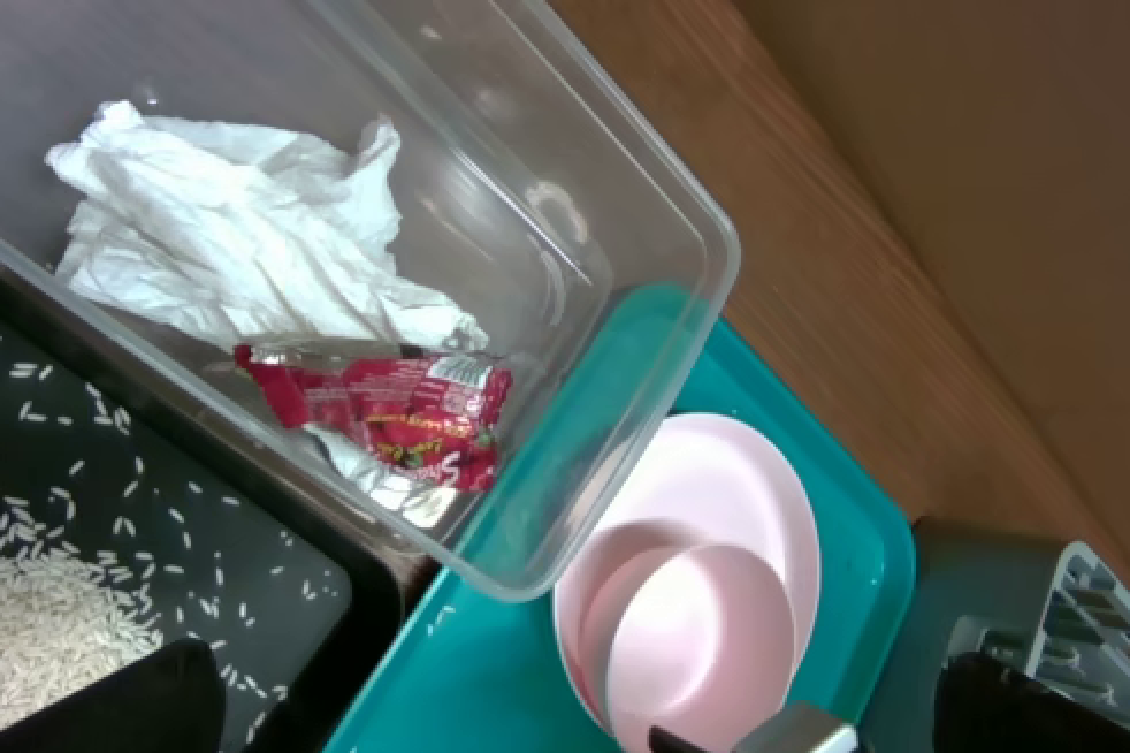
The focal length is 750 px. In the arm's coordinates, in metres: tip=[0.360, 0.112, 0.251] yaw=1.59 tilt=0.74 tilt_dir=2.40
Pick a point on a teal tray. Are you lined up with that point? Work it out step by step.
Teal tray: pixel (470, 747)
Where the gripper would land if lowered vertically: (257, 521)
Error right in the picture ~ 0.098 m
Error up in the picture ~ -0.112 m
Picture right, in the arm's axes = (cos(yaw), sin(yaw)) = (cos(1.59), sin(1.59)) = (-0.019, 1.000)
Picture up, in the arm's axes = (-sin(yaw), cos(yaw)) = (-1.000, -0.019)
Move = error right * picture right + error up * picture up = 0.098 * (-0.019, 1.000) + (-0.112) * (-1.000, -0.019) = (0.110, 0.100) m
New position = tip + move = (0.360, 0.112) + (0.110, 0.100) = (0.470, 0.212) m
Length of the move = sqrt(0.110**2 + 0.100**2) = 0.149 m
Lined up (within 0.02 m)? 0.149 >= 0.02, so no
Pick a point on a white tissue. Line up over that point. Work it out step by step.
White tissue: pixel (235, 222)
Where the gripper would land if lowered vertically: (257, 521)
Error right in the picture ~ -0.018 m
Error up in the picture ~ 0.112 m
Picture right, in the arm's axes = (cos(yaw), sin(yaw)) = (cos(1.59), sin(1.59)) = (-0.019, 1.000)
Picture up, in the arm's axes = (-sin(yaw), cos(yaw)) = (-1.000, -0.019)
Move = error right * picture right + error up * picture up = -0.018 * (-0.019, 1.000) + 0.112 * (-1.000, -0.019) = (-0.112, -0.020) m
New position = tip + move = (0.360, 0.112) + (-0.112, -0.020) = (0.248, 0.092) m
Length of the move = sqrt((-0.112)**2 + (-0.020)**2) = 0.114 m
Already lined up (within 0.02 m)? 0.114 >= 0.02, so no
